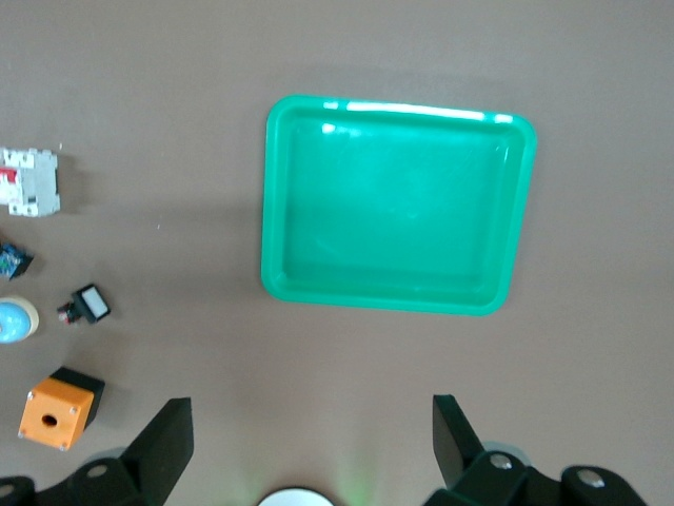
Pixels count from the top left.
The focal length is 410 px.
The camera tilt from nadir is 15°.
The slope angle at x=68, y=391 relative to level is 82°.
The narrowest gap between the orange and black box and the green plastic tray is 11.8 inches.
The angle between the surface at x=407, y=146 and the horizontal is 0°.
